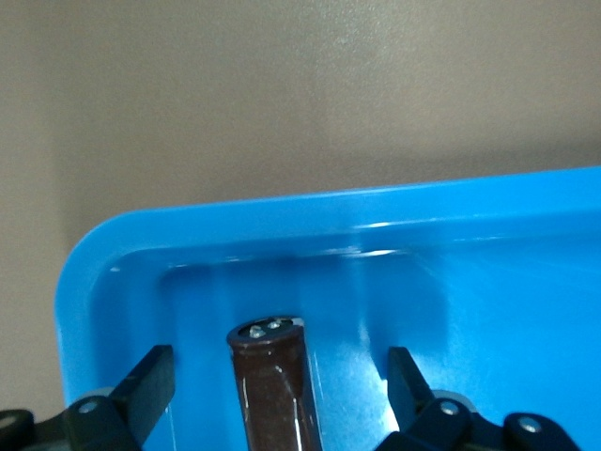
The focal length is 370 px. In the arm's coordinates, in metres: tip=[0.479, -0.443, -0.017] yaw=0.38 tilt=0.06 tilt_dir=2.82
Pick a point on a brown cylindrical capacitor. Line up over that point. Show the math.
Brown cylindrical capacitor: pixel (274, 405)
Spot straight below the gripper: (280, 367)
Error right in the image ≈ 0.002 m
Error up in the image ≈ 0.002 m
Image right, in the arm's axes = (cos(yaw), sin(yaw)) = (cos(0.38), sin(0.38)) = (0.929, 0.371)
Image up, in the arm's axes = (-sin(yaw), cos(yaw)) = (-0.371, 0.929)
Move = error right × image right + error up × image up = 0.002 × (0.929, 0.371) + 0.002 × (-0.371, 0.929) = (0.001, 0.003) m
Target = tip + move = (0.479, -0.443) + (0.001, 0.003) = (0.480, -0.440) m
Length of the move = √(0.001² + 0.003²) = 0.003 m
Lined up to begin with (within 0.02 m)? 0.003 < 0.02, so yes
